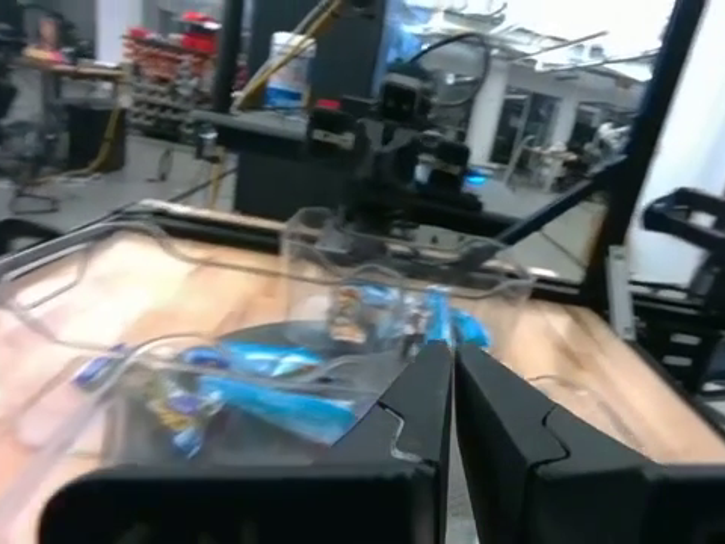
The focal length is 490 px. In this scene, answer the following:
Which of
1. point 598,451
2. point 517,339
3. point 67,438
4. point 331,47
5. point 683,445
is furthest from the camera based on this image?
point 331,47

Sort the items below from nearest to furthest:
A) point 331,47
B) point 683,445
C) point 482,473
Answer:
point 482,473
point 683,445
point 331,47

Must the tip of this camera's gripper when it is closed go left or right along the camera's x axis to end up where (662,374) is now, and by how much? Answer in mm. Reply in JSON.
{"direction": "right", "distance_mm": 289}

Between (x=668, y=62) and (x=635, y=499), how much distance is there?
75.1 centimetres

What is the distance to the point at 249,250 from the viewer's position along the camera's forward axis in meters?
0.610

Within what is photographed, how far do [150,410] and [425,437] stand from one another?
291 millimetres

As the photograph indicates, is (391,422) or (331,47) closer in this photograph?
(391,422)

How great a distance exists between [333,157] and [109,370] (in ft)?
1.076

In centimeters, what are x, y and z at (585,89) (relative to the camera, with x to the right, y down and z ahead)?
(176.2, -144.1, 372.0)

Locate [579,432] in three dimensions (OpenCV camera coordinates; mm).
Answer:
(29, 22, 63)

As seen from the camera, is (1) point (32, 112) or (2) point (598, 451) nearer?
(2) point (598, 451)

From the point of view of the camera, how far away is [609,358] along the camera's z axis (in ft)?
1.608

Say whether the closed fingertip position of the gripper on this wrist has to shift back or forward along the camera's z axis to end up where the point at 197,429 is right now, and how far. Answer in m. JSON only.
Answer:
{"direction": "forward", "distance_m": 0.192}

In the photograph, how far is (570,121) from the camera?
3804 mm

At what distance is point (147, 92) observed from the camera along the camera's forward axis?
386.4 centimetres

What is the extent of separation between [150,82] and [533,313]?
400.6cm

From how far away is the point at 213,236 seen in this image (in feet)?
2.048

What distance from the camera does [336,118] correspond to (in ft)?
1.825

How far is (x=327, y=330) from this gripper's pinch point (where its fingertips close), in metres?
0.322

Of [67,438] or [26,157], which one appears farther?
[26,157]

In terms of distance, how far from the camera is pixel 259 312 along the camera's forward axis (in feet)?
1.529

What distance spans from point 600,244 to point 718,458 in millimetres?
402

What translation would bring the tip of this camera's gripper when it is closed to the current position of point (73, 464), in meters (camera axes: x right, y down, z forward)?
(-0.174, 0.083, 0.166)

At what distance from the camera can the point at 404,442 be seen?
0.206 feet

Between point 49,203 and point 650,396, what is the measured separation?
3282 millimetres

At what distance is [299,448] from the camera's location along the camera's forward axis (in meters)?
0.295

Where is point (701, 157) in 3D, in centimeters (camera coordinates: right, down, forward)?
(232.8, -78.6, 314.4)
